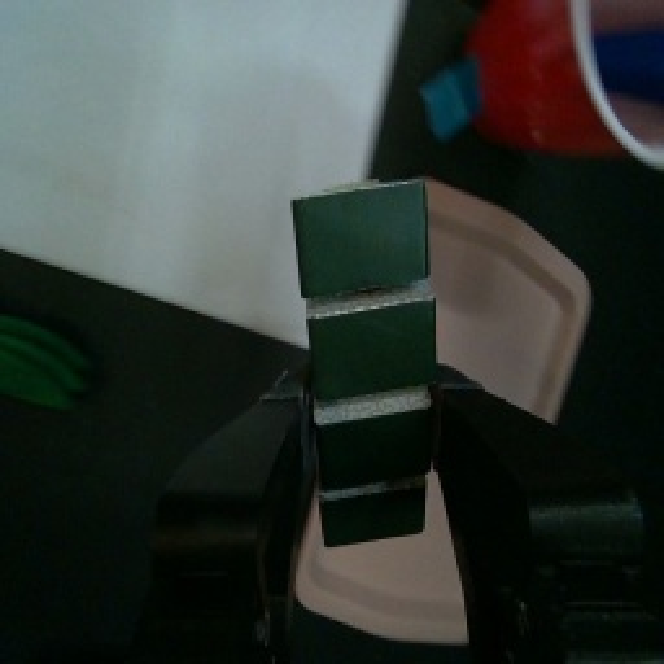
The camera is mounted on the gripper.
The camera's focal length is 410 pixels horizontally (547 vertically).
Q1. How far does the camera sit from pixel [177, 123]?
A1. Roughly 21 centimetres

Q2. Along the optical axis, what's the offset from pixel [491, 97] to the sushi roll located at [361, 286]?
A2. Roughly -11 centimetres

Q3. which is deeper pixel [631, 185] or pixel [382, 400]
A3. Pixel [631, 185]

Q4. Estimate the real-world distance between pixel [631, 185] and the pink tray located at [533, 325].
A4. Roughly 11 centimetres

